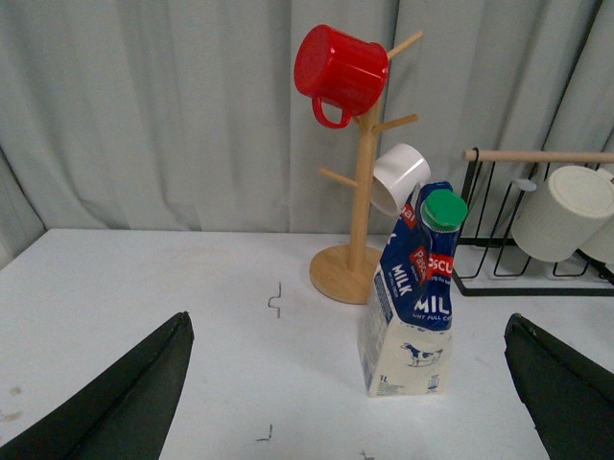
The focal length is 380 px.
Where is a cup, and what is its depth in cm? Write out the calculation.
Position in the image: (340, 69)
Edge pixels: (321, 123), (352, 36)
Size in the image = √((352 - 321)² + (123 - 36)²) = 92 px
Actual size ≈ 8.3 cm
Distance from the camera = focal length × actual size / size in the image = 380 × 8.3 / 92 = 34.3 cm
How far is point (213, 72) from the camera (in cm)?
46.9
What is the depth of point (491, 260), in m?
0.570
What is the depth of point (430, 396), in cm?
37.5
